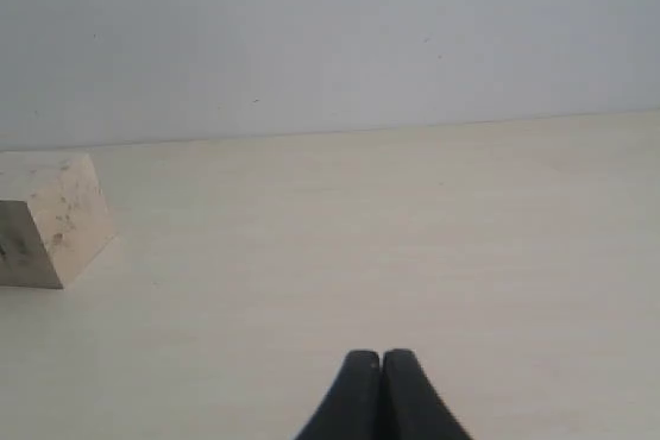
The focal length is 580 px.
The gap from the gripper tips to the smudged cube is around three hundred ninety-seven millimetres.
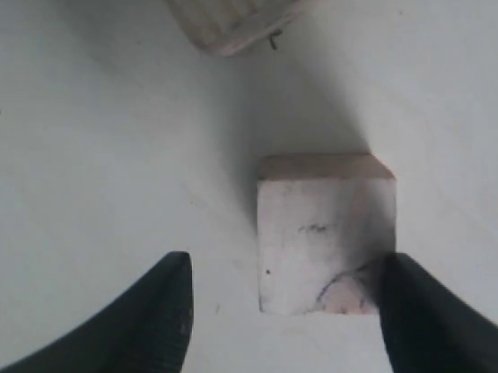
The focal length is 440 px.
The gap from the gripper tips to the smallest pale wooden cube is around seventeen millimetres.
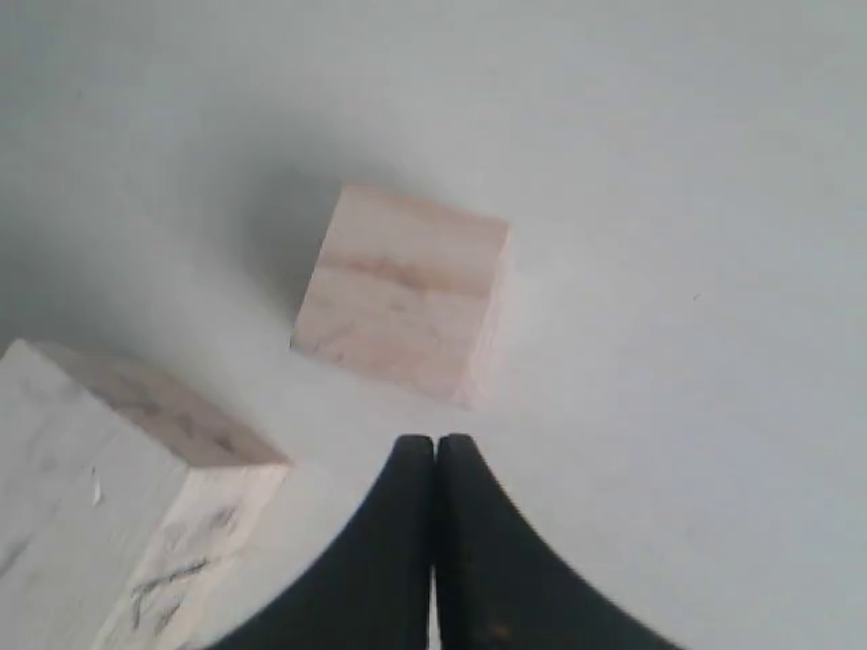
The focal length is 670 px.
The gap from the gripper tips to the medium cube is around ninety-nine millimetres.
